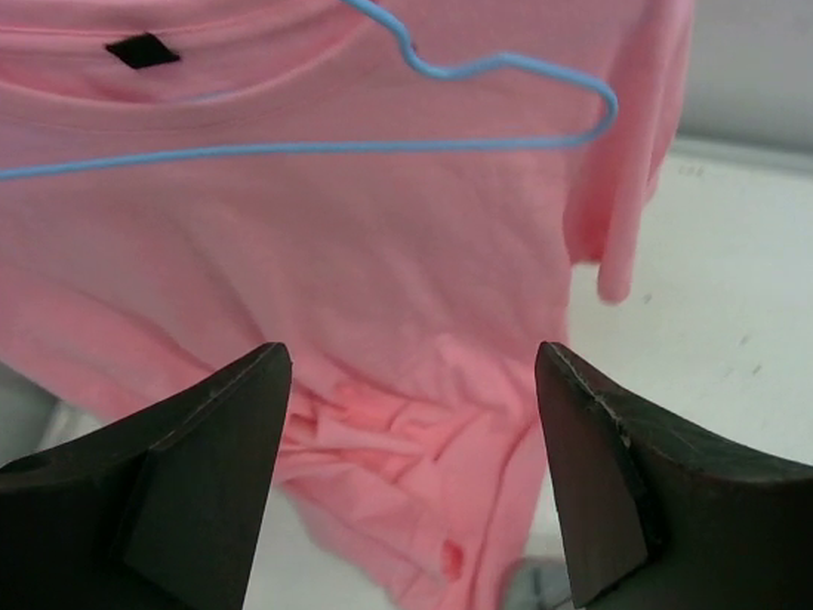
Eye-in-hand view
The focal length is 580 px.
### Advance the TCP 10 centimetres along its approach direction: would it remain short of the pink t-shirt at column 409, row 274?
Yes.

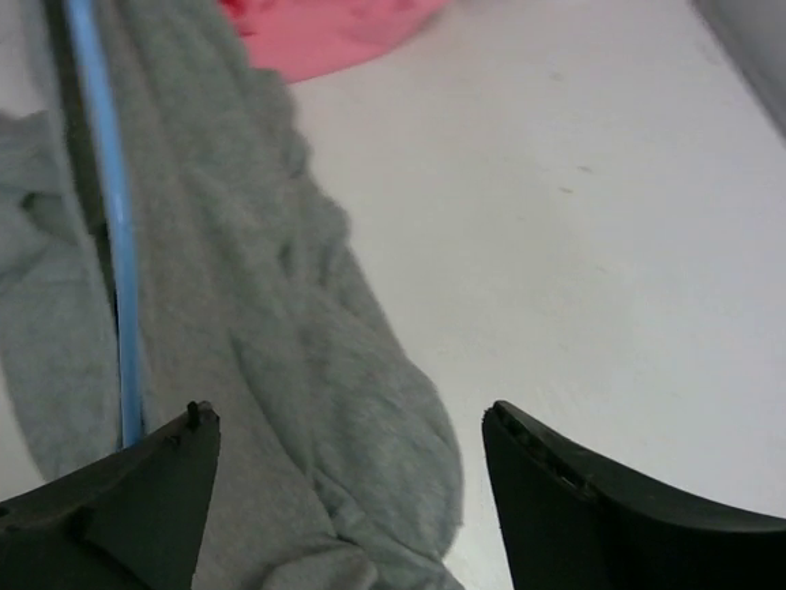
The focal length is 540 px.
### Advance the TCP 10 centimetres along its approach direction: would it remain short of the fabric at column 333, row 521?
No.

